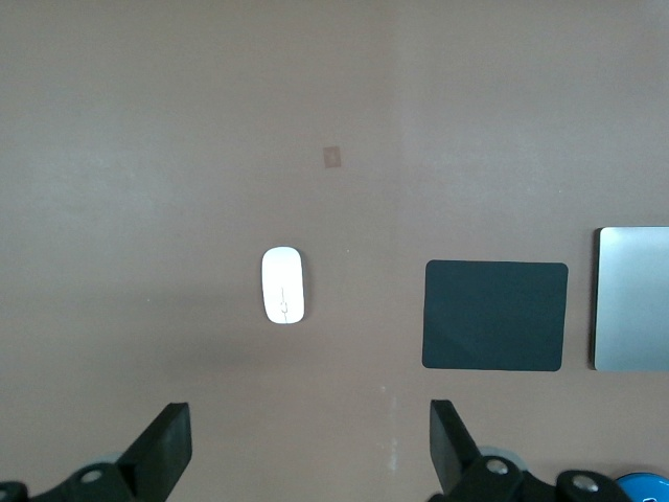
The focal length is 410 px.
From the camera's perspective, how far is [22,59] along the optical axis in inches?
22.70

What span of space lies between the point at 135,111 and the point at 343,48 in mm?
311

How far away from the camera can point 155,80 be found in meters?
0.575

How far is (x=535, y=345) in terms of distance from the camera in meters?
0.597

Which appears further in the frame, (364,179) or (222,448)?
(222,448)

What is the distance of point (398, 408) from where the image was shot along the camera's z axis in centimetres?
61.2

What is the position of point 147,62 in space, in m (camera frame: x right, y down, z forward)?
(-0.270, -0.275, 0.572)

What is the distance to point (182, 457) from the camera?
0.471 ft

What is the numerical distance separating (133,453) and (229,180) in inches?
20.04

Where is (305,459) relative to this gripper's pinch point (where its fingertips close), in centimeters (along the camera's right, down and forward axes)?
(-3.9, 25.4, 45.9)

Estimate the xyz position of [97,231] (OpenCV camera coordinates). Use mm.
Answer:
(-358, -36, 599)

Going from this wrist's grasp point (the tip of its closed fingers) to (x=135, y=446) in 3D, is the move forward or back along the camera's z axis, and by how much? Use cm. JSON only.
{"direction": "back", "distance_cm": 4.6}

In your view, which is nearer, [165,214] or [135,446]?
[135,446]

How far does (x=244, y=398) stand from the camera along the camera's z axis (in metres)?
0.618

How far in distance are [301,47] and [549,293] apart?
1.641 feet

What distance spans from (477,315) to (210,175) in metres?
0.440

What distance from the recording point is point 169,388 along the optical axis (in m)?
0.619

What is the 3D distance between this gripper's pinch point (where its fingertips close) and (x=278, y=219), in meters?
0.448

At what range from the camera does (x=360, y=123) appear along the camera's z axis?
0.574m

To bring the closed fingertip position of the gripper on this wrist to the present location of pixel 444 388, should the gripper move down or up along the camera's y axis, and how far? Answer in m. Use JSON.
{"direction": "down", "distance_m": 0.138}

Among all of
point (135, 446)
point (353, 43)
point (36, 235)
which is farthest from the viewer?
point (36, 235)

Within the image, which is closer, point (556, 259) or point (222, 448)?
point (556, 259)

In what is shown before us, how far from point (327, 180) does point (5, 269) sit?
50.6 cm

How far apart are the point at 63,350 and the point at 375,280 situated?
49.1 centimetres

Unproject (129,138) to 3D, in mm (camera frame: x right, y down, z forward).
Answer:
(-303, -170, 584)

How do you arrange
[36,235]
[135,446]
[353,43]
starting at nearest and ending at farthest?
[135,446] → [353,43] → [36,235]

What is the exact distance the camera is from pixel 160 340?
613 millimetres
